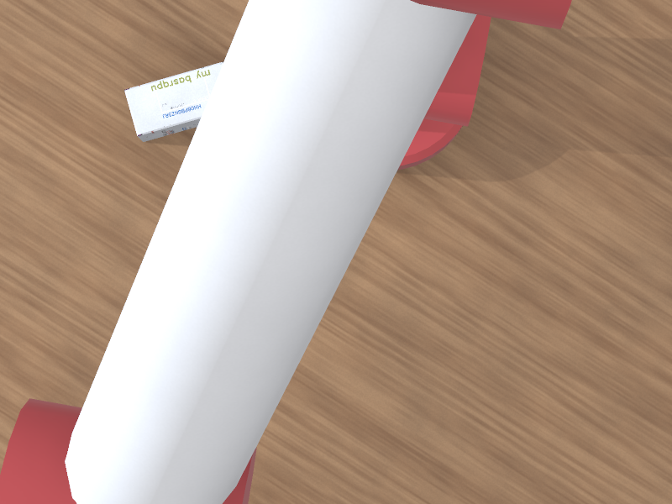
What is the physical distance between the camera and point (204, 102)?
106.3 centimetres

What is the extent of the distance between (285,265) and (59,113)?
21.76 inches

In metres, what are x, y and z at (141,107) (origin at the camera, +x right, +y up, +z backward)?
(-0.103, 0.077, -1.063)

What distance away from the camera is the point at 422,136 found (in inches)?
41.78

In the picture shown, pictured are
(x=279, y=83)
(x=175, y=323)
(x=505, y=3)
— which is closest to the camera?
(x=505, y=3)

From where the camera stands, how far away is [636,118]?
109.7cm

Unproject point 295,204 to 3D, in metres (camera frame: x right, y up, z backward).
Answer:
(-0.011, 0.013, -0.550)

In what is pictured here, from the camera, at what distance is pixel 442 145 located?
41.89 inches

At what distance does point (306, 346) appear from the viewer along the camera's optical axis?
615 mm

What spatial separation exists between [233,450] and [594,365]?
0.492m

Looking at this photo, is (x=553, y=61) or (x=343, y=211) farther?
(x=553, y=61)

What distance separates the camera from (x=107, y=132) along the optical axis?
3.597ft

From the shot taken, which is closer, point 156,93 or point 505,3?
point 505,3

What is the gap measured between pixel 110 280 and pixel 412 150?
0.181 metres

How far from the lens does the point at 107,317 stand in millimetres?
1092

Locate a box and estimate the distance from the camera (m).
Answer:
(171, 102), 1.063 m

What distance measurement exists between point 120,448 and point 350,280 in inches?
18.52

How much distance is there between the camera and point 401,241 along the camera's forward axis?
1094 millimetres
